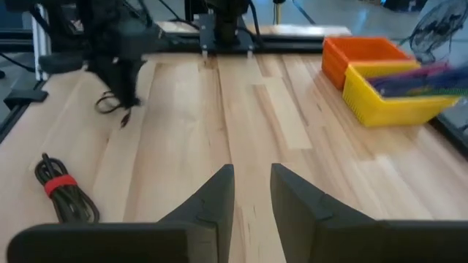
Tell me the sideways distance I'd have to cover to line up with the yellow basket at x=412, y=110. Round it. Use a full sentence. The left/right displacement of the yellow basket relative to the tool tip is 11 inches right.
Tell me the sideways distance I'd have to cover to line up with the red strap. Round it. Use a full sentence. The left/right displacement of the red strap relative to the tool tip is 8 inches left.
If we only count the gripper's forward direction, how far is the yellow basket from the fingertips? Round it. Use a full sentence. Ignoring sideways offset, the yellow basket is ahead of the fingertips along the gripper's pointing direction by 11 inches.
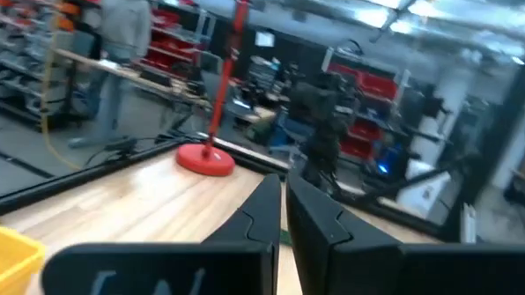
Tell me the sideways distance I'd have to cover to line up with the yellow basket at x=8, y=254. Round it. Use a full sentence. The left/right displacement of the yellow basket relative to the tool tip is 9 inches left.
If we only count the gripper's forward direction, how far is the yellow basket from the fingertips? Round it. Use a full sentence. Ignoring sideways offset, the yellow basket is ahead of the fingertips along the gripper's pointing direction by 4 inches.
